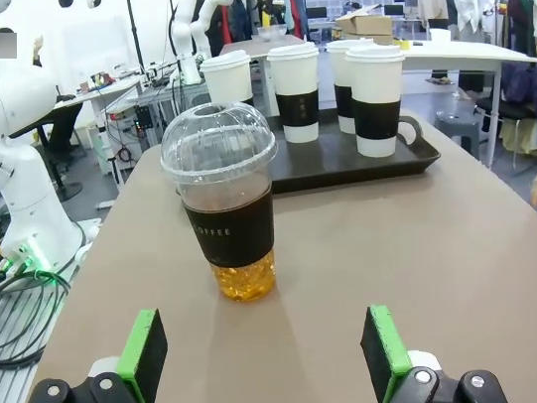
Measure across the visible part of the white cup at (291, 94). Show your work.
Real span: about 7.0 cm
Endpoints: (277, 97), (317, 90)
Span in pixels = sqrt((317 - 277)^2 + (97 - 90)^2) = 41 px
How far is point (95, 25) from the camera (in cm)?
198.0
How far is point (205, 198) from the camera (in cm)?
26.3
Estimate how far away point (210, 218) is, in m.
0.273
